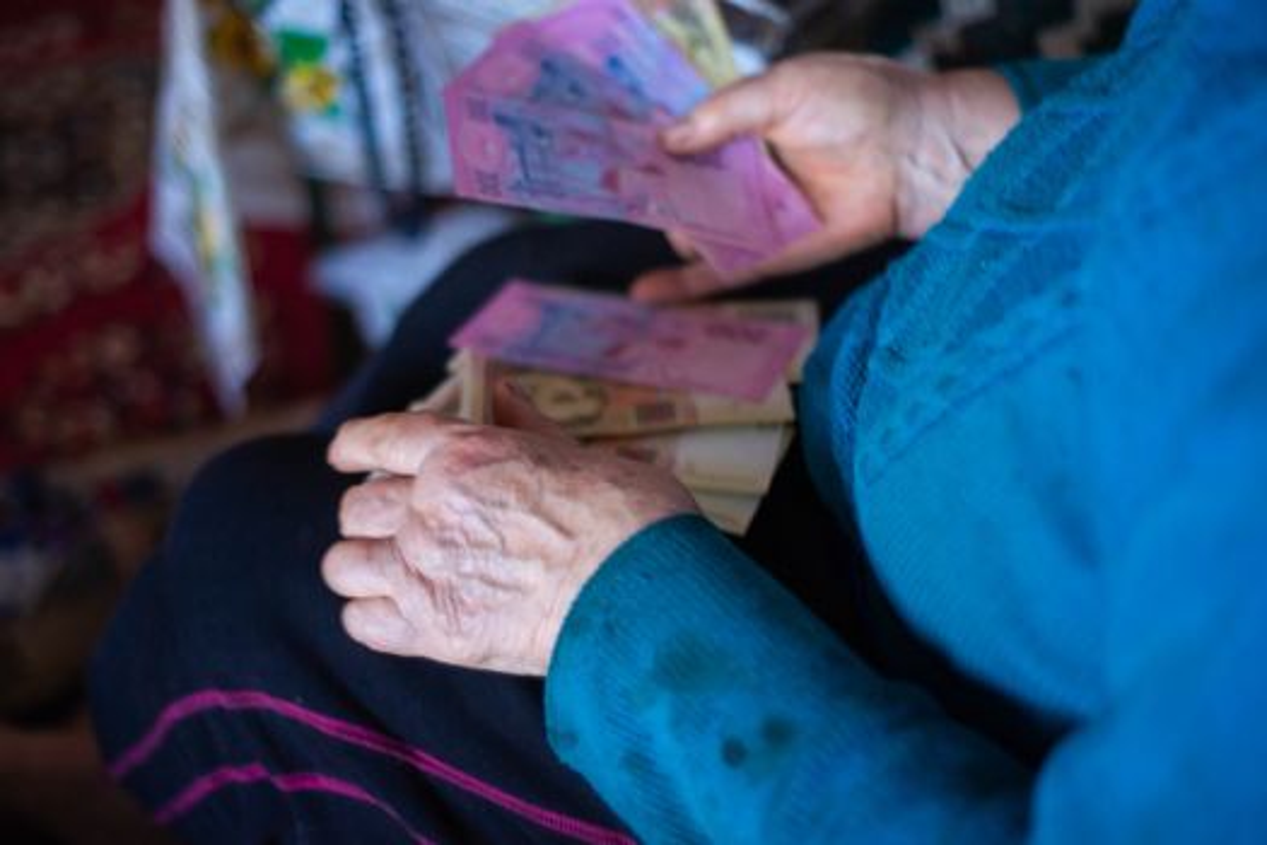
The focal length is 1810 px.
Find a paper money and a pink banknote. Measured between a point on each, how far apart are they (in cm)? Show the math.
Paper money: pixel (619, 172), depth ≈ 69.2 cm
Pink banknote: pixel (631, 341), depth ≈ 71.6 cm
Gap across the image ≈ 6.4 cm
Depth gap = 71.6 - 69.2 = 2.4 cm
Total distance = sqrt(gap across the image^2 + depth gap^2) = sqrt(6.4^2 + 2.4^2) = 6.8 cm
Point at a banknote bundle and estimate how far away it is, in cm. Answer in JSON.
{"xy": [645, 382], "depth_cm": 69.4}
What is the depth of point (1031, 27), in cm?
82.0
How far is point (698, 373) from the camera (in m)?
0.699
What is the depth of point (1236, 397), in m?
0.427
